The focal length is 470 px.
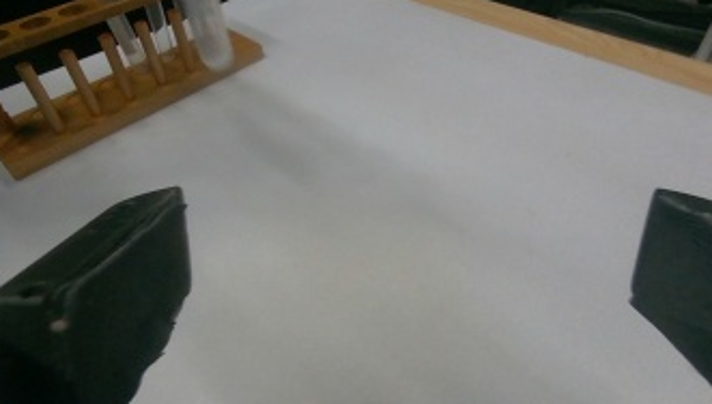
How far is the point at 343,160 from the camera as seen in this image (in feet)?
1.162

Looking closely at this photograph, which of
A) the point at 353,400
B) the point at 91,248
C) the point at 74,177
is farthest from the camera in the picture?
the point at 74,177

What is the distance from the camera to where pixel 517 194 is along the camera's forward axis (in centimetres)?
31.9

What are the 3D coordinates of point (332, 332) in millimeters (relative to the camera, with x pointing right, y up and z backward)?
(-13, -70, -256)

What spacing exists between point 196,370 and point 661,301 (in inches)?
8.80

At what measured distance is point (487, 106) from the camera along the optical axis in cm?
39.0

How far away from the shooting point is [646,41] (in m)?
1.618

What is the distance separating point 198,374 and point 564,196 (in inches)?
9.84

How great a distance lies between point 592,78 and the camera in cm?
41.0

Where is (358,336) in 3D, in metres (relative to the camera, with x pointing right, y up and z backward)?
(0.001, -0.072, -0.254)

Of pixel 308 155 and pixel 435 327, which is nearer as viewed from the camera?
pixel 435 327

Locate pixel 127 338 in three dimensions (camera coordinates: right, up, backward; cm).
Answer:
(-3.3, -2.0, -6.8)

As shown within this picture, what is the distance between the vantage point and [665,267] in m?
0.079

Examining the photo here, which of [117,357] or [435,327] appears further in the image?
[435,327]

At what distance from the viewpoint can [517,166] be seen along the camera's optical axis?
338 mm

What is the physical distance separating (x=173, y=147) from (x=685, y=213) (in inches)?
14.40

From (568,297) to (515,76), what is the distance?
233mm

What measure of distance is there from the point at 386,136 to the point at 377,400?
20.5 centimetres

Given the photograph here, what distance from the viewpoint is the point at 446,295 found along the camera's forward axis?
26.8 cm

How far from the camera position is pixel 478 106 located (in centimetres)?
39.0

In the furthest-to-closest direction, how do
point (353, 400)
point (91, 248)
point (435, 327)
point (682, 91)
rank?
point (682, 91), point (435, 327), point (353, 400), point (91, 248)

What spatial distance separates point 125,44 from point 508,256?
1.205 feet

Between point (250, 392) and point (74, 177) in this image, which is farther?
point (74, 177)
